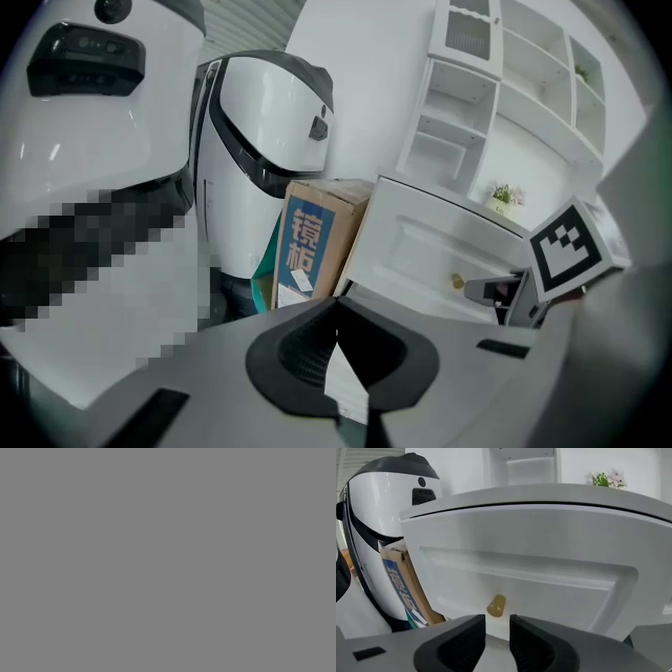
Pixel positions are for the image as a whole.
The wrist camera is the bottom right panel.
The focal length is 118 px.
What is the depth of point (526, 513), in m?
0.092
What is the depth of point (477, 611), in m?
0.182
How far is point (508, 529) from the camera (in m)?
0.105
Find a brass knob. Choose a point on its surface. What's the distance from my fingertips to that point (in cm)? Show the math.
Where the fingertips would meet: pixel (489, 615), depth ≈ 10.7 cm
Brass knob: pixel (495, 605), depth ≈ 12.6 cm
Forward = object depth − fingertip depth = 12.6 − 10.7 = 1.9 cm
Right of the fingertips ≈ 0.6 cm
Down from the fingertips ≈ -0.3 cm
Distance = √(forward² + right² + down²) = √(1.9² + 0.6² + (-0.3)²) = 2.0 cm
